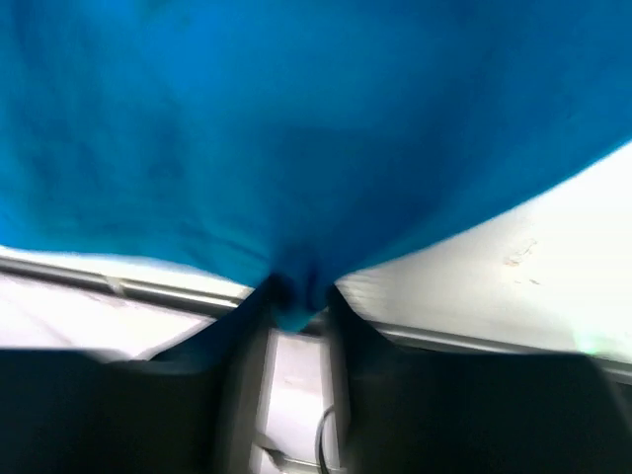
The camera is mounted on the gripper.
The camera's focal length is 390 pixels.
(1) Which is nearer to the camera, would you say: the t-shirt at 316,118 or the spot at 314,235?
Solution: the t-shirt at 316,118
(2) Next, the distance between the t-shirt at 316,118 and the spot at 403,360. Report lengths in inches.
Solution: roughly 2.8 in
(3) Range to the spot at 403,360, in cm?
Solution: roughly 3.5 cm
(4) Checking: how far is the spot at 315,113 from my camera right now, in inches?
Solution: roughly 3.6 in
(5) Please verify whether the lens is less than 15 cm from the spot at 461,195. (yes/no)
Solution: yes
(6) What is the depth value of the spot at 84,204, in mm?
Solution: roughly 129 mm
